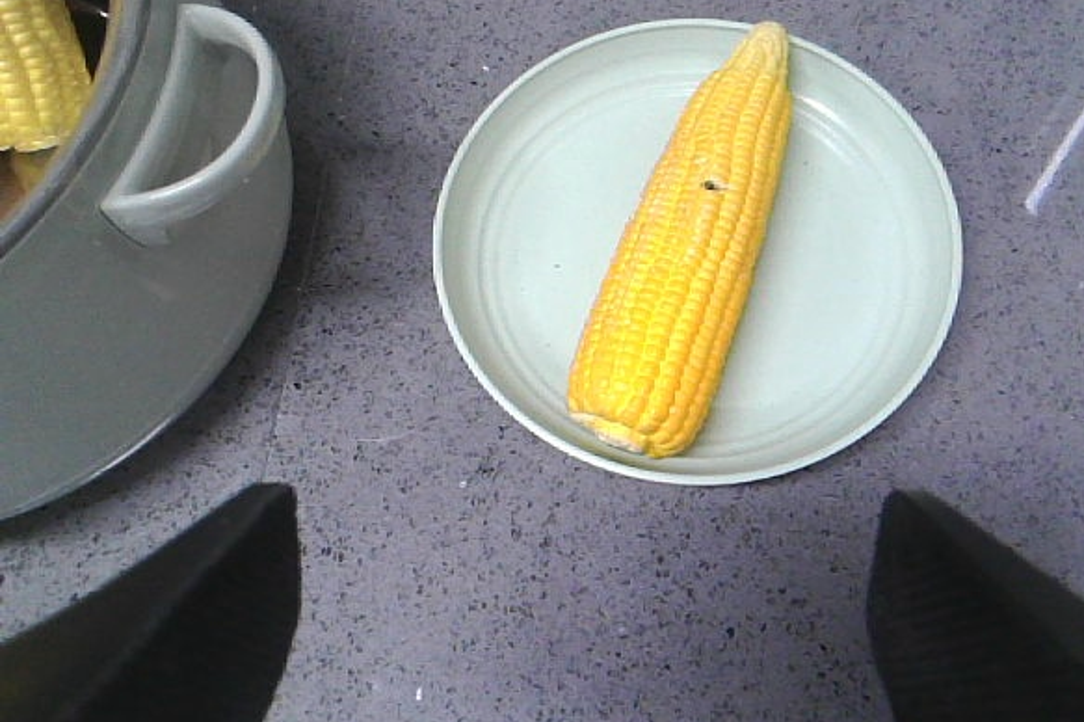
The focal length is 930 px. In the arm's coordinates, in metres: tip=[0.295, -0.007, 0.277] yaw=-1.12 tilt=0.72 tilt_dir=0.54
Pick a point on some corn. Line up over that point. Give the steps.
Corn: at (646, 371)
Going straight down, the gripper lands at: (629, 627)
Gap right in the picture ≈ 0.006 m
Gap up in the picture ≈ 0.078 m
Picture right, in the arm's axes = (cos(yaw), sin(yaw)) = (cos(-1.12), sin(-1.12)) = (0.436, -0.900)
Picture up, in the arm's axes = (-sin(yaw), cos(yaw)) = (0.900, 0.436)
Move = gap right × picture right + gap up × picture up = 0.006 × (0.436, -0.900) + 0.078 × (0.900, 0.436) = (0.073, 0.029) m
Target = tip + move = (0.295, -0.007) + (0.073, 0.029) = (0.368, 0.022) m
Length of the move = √(0.073² + 0.029²) = 0.079 m
Lined up already (within 0.02 m)? 0.079 ≥ 0.02, so no
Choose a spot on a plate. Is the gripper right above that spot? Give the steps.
Plate: at (845, 324)
Going straight down, the gripper lands at: (629, 627)
Gap right in the picture ≈ 0.080 m
Gap up in the picture ≈ 0.110 m
Picture right, in the arm's axes = (cos(yaw), sin(yaw)) = (cos(-1.12), sin(-1.12)) = (0.436, -0.900)
Picture up, in the arm's axes = (-sin(yaw), cos(yaw)) = (0.900, 0.436)
Move = gap right × picture right + gap up × picture up = 0.080 × (0.436, -0.900) + 0.110 × (0.900, 0.436) = (0.134, -0.024) m
Target = tip + move = (0.295, -0.007) + (0.134, -0.024) = (0.429, -0.031) m
Length of the move = √(0.134² + (-0.024)²) = 0.136 m
Lined up (within 0.02 m)? 0.136 ≥ 0.02, so no
